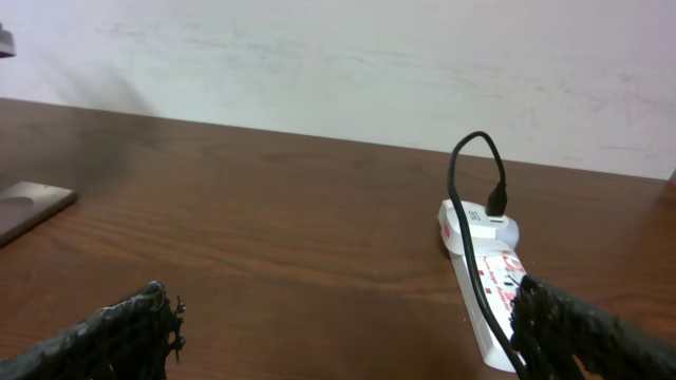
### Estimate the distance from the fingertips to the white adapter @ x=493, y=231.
I'd put it at 28.5 cm.

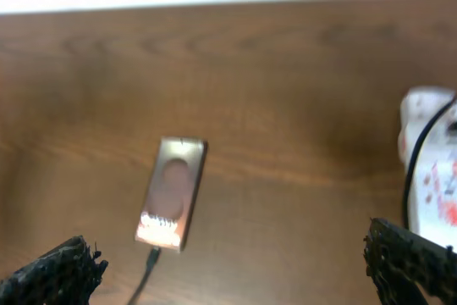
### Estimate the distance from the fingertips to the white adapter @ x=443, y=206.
I'd put it at 34.0 cm.

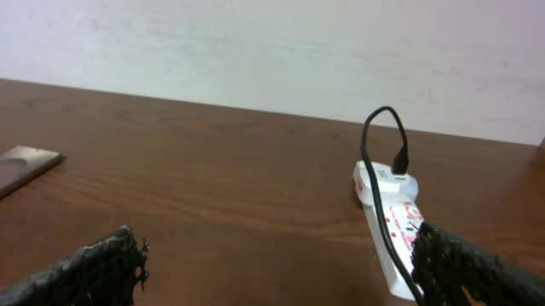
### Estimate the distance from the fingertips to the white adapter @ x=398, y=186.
I'd put it at 27.9 cm.

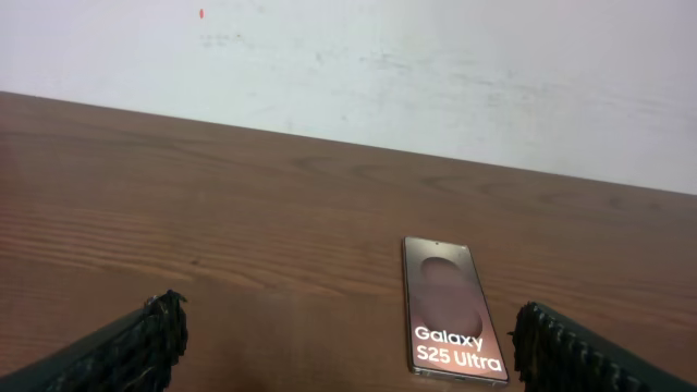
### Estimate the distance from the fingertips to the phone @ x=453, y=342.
I'd put it at 23.3 cm.

